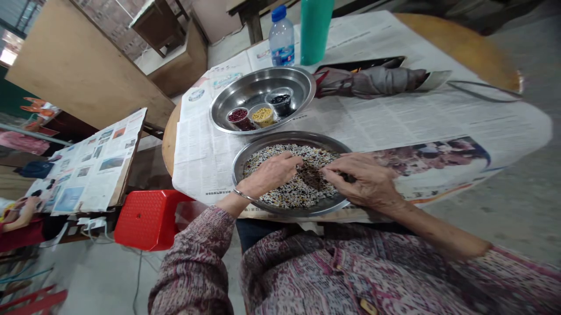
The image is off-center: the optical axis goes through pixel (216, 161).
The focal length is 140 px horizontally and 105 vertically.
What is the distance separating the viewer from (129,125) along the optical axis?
1.05m

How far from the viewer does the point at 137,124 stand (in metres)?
0.98

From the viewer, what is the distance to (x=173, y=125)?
649 millimetres

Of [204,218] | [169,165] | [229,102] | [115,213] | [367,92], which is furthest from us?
[115,213]

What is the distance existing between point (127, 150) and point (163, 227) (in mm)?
671

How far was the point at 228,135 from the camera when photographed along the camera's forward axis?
455 millimetres

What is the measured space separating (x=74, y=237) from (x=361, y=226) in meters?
2.35

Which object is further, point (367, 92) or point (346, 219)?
point (367, 92)

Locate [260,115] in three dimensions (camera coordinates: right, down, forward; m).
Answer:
(0.114, -0.159, 0.367)

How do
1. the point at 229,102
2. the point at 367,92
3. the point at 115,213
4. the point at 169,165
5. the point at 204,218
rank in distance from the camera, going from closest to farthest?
the point at 204,218, the point at 367,92, the point at 229,102, the point at 169,165, the point at 115,213

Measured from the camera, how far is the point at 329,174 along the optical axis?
0.25m

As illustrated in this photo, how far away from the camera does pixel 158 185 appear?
130.4cm

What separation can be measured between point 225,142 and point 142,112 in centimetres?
90.7

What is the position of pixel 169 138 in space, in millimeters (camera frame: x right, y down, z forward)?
(-211, -135, 626)

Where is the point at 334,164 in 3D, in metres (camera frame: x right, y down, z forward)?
(0.209, 0.008, 0.247)

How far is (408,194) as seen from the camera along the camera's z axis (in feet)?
0.81

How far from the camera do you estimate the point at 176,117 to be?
0.67 m

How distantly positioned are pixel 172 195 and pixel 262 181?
1.535ft

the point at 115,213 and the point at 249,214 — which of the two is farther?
the point at 115,213

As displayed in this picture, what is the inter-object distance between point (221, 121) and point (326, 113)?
0.28 meters

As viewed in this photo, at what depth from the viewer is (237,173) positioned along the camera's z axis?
0.36 metres

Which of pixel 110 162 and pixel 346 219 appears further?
pixel 110 162

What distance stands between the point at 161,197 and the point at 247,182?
0.48 m
